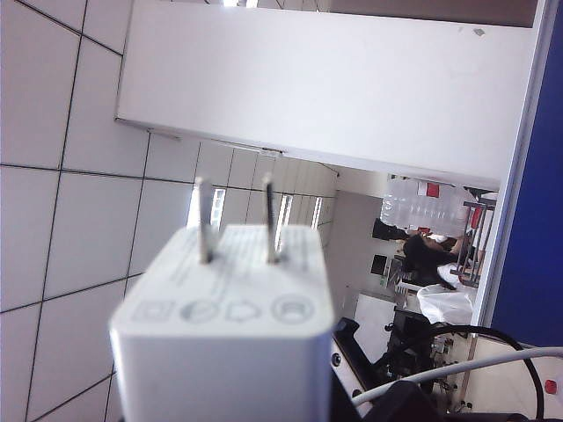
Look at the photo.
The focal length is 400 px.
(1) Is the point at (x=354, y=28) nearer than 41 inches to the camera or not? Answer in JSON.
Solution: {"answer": false}
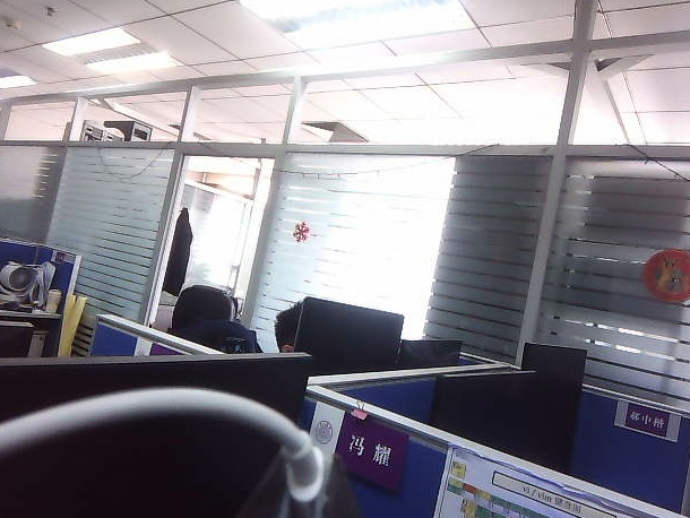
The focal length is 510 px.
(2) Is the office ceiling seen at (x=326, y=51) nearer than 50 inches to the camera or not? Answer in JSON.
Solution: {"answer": false}
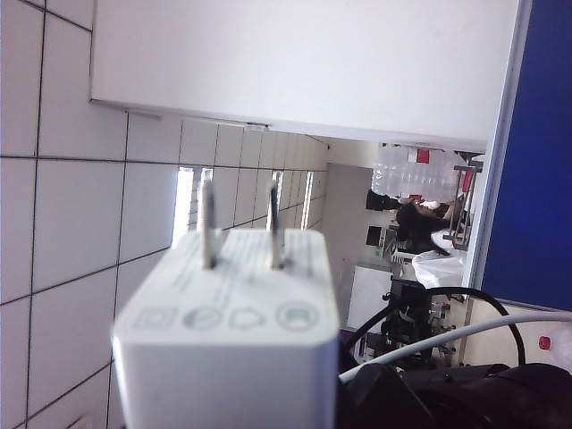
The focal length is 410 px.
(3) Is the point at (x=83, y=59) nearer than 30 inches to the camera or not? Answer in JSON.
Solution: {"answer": false}
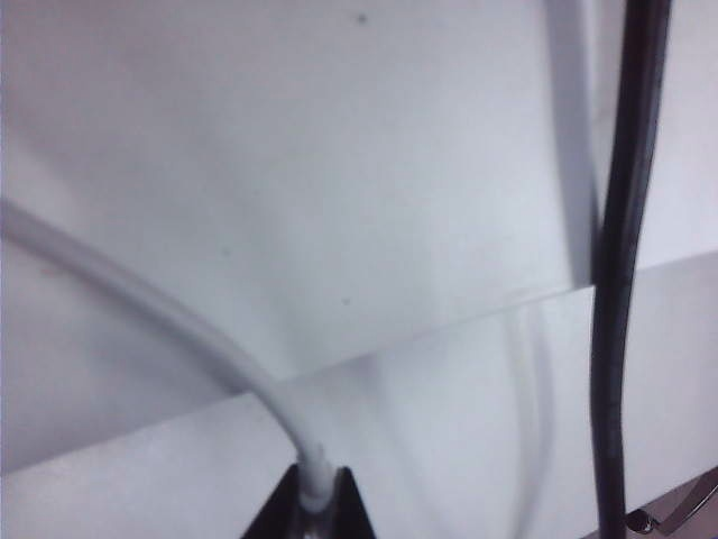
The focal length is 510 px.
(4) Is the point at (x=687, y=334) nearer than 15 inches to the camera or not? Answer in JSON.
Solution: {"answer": true}
